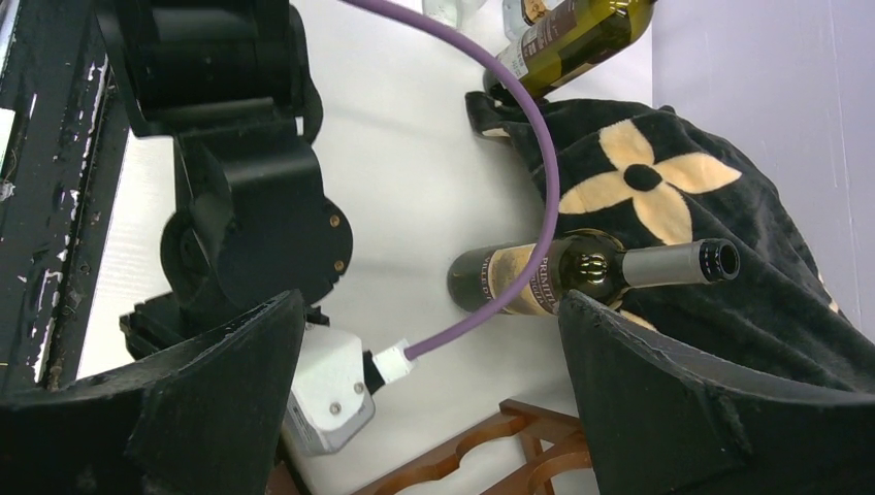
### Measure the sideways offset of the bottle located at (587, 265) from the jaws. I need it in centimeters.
11.9 centimetres right

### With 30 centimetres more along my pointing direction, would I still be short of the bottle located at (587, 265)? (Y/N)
N

